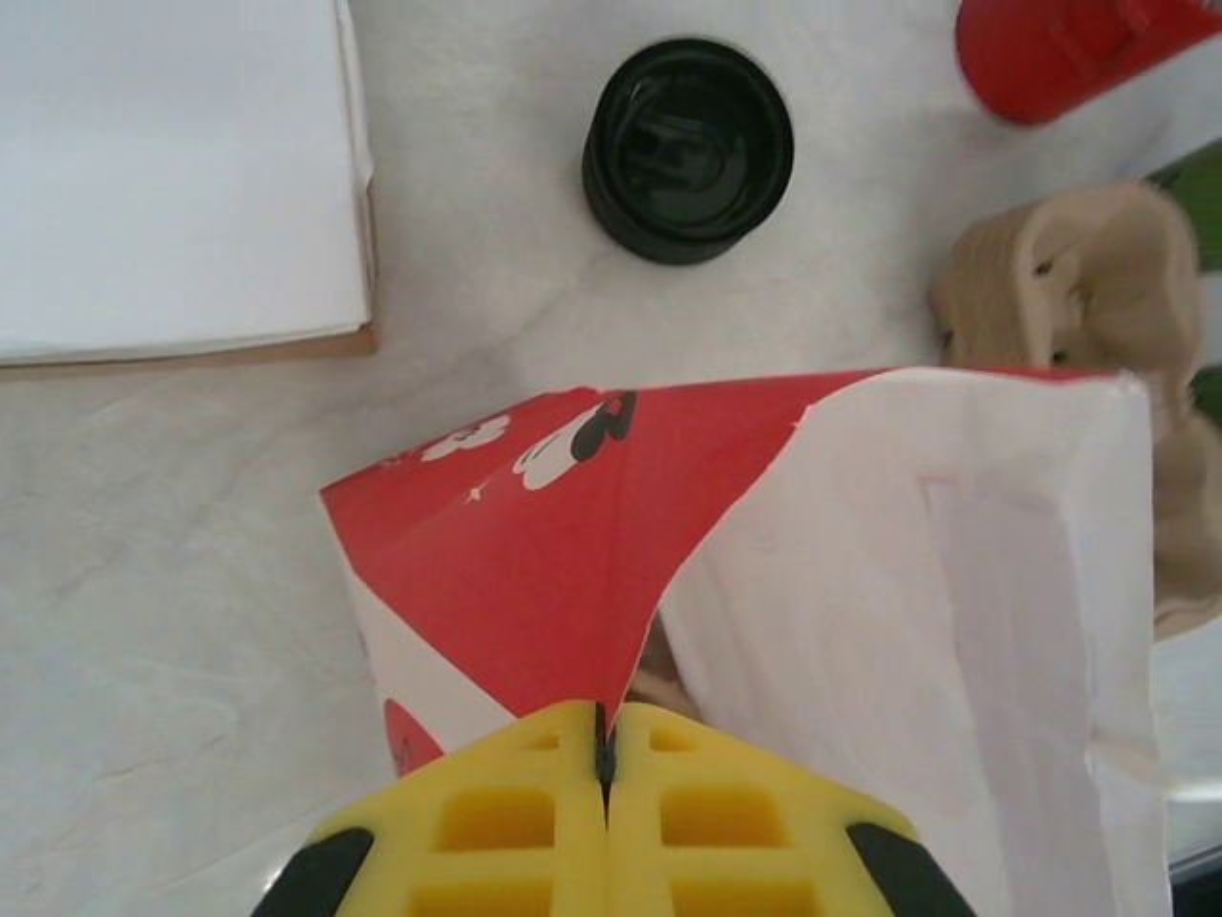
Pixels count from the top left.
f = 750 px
Q1. Quick check: width of the black lid seen at <690, 144>?
A. 0.123 meters
B. 0.088 meters
C. 0.244 meters
D. 0.173 meters
A1. B. 0.088 meters

Q2. i need the depth for the black lid seen at <690, 144>
A. 0.680 meters
B. 0.339 meters
A2. B. 0.339 meters

